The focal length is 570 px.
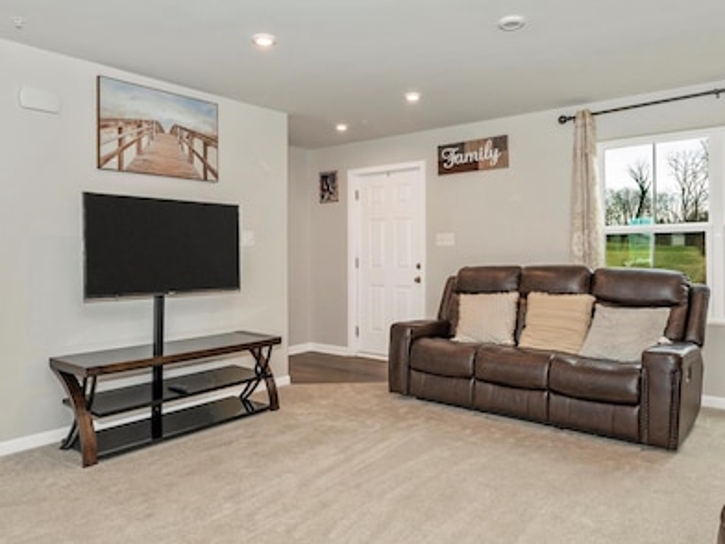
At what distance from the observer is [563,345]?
4007 millimetres

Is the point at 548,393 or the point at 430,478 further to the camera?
the point at 548,393

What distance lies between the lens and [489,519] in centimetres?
242

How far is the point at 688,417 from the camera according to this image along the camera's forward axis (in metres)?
3.43

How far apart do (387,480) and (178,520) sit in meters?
1.00

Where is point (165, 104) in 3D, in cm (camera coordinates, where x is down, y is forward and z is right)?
(-118, 421, -139)

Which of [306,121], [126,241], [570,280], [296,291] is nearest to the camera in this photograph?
[126,241]

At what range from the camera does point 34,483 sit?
292 cm

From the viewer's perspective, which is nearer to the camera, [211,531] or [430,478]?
[211,531]

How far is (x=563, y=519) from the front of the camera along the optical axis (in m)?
2.41

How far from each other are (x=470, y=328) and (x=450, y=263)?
1.32 metres

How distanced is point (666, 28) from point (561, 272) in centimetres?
182

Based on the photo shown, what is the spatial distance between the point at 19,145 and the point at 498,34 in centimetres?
284

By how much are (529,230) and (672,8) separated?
93.7 inches

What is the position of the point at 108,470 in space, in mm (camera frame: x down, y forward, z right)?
(1068, 3081, -1353)

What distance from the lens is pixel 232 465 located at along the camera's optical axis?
311 centimetres

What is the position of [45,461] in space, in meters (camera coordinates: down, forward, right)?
(1.06, 3.24, -1.76)

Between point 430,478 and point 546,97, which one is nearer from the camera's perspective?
point 430,478

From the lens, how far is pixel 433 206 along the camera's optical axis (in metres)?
5.79

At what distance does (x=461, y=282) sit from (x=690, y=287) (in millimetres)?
1734

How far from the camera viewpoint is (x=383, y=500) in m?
2.62

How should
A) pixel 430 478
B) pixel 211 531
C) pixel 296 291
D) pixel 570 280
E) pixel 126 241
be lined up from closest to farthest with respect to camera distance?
pixel 211 531 < pixel 430 478 < pixel 126 241 < pixel 570 280 < pixel 296 291

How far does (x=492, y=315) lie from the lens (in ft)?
14.5
